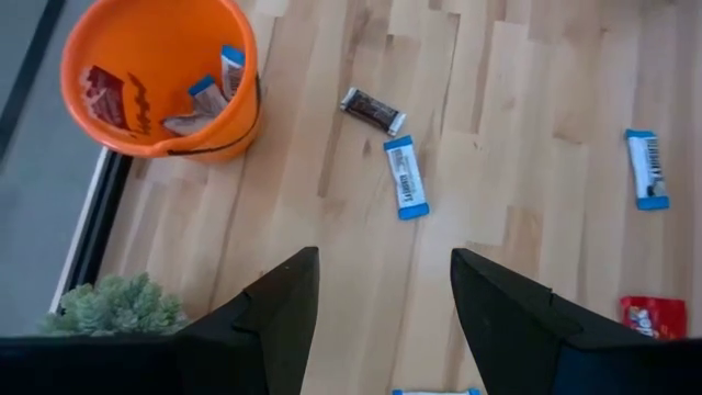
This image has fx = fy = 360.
**If someone pokes the left side of the plant at <123, 307> from the camera's perspective, does it slide farther or closer with respect to the brown Payday bar at <362, 105>?**
Closer.

**If the red packet at <654, 314> were nudged slightly leftward in the image, would it get farther sideways from the brown Payday bar at <362, 105>?**
No.

**In this photo, which way should my eyes move to go from the plant at <123, 307> to the red packet at <654, 314>, right or left?**
Right.

**With a gradient filter shading the upper part of the frame, which of the red packet at <654, 314> or the brown Payday bar at <362, 105> receives heavier shading?**
The brown Payday bar.

**If the image were rotated by two quarter turns, would the orange bucket at <143, 49> sit on the left or right?**
Right.

